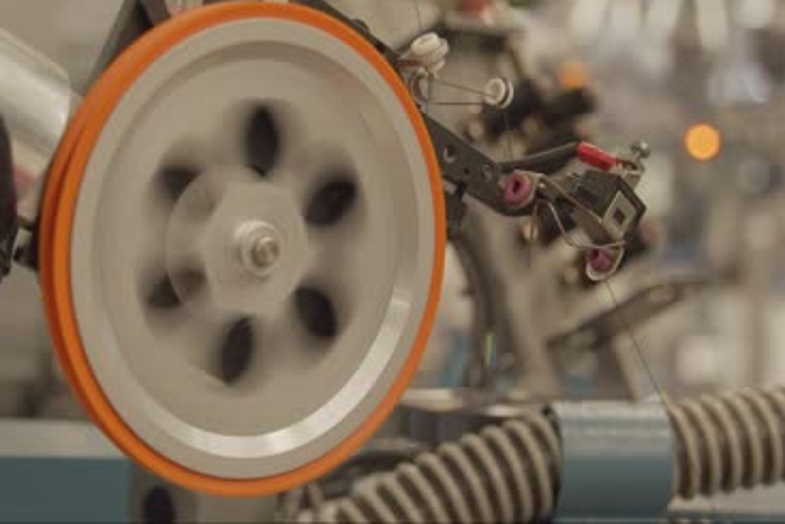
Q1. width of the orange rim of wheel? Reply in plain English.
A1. Best guess: 7.6 inches.

